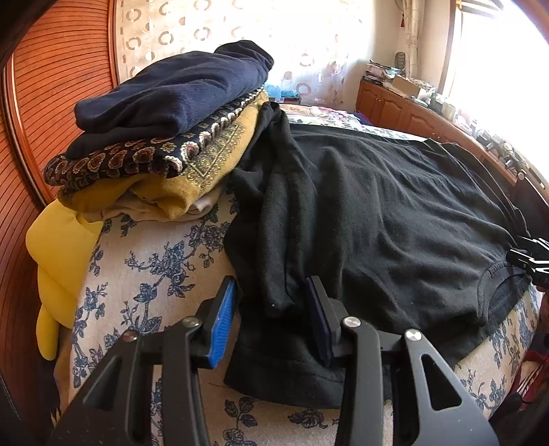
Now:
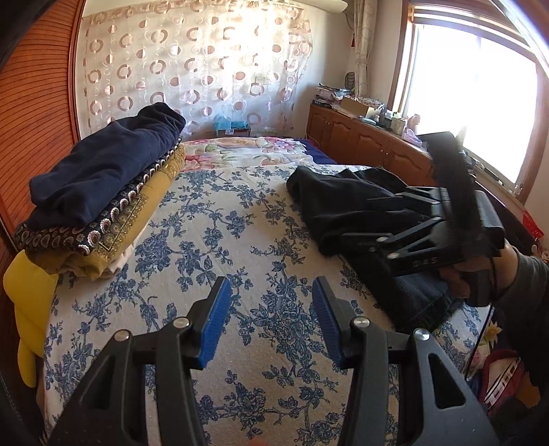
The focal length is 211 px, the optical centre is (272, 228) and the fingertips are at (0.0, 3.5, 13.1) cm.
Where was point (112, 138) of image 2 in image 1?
[199, 58]
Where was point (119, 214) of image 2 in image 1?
[218, 134]
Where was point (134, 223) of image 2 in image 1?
[233, 151]
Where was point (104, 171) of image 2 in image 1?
[201, 80]
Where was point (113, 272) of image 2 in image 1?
[199, 212]
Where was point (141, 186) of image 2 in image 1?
[239, 112]
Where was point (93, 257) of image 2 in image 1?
[179, 183]
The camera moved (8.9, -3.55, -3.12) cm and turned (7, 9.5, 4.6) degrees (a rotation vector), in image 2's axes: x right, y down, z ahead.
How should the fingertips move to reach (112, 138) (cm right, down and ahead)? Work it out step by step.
Match in image 1: (199, 58)
Lens distortion: too large to triangulate
Depth by eye ~ 19.6 cm
Right of the camera ~ -20.8 cm
Down from the camera ~ -11.7 cm
Offset = (right, down, depth) - fingertips = (-20.8, -11.7, 19.6) - (0.0, 3.5, 13.1) = (-20.8, -15.2, 6.5) cm
Between the fingers? no
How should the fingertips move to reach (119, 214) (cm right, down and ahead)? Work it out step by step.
Match in image 1: (218, 134)
Lens distortion: too large to triangulate
Depth by eye ~ 18.3 cm
Right of the camera ~ -16.5 cm
Down from the camera ~ -1.5 cm
Offset = (right, down, depth) - fingertips = (-16.5, -1.5, 18.3) - (0.0, 3.5, 13.1) = (-16.5, -5.0, 5.2) cm
Between the fingers? no
